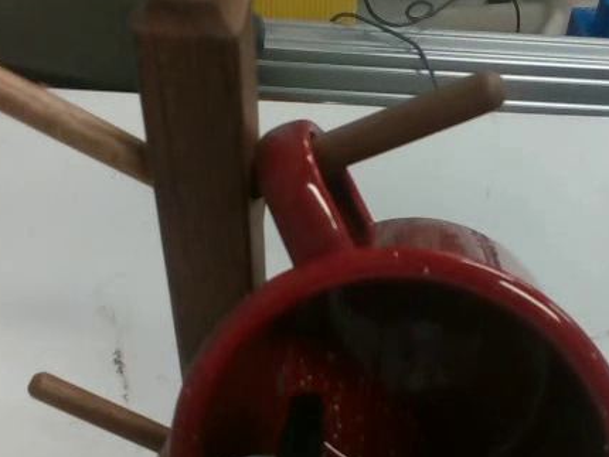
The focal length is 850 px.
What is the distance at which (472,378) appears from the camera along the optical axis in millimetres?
247

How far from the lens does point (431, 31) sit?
2.964ft

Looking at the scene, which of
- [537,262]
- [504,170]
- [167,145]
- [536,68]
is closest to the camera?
[167,145]

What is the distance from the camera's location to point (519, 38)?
896 mm

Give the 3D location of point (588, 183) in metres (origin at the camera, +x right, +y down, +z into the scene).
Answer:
(0.216, -0.035, 0.644)

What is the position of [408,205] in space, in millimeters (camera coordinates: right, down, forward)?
(76, -17, 624)

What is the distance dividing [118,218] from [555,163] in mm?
333

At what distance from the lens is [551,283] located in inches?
22.14

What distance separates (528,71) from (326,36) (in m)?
0.211

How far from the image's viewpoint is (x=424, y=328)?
0.814ft

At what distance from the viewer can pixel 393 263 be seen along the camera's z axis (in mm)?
182

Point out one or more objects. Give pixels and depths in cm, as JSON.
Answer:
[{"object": "wooden rack", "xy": [201, 154], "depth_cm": 22.7}]

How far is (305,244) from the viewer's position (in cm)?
20.6

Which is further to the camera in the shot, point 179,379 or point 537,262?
point 537,262

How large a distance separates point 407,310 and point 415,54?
656 mm

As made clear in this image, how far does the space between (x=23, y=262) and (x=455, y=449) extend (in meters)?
0.400

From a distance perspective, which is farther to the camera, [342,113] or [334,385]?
[342,113]

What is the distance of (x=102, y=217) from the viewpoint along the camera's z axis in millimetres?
614
